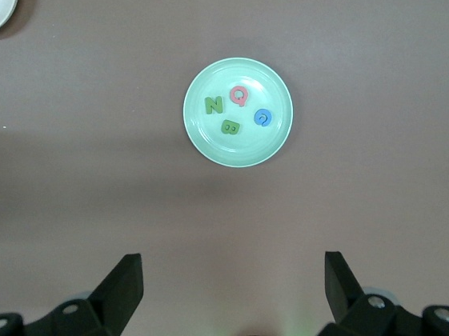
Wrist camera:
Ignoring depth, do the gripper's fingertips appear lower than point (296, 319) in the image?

No.

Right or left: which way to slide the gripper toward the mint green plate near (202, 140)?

I'd say left.

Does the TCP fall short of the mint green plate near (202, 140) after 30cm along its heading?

yes

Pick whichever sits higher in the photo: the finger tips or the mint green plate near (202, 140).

In the photo, the mint green plate near (202, 140) appears higher than the finger tips.

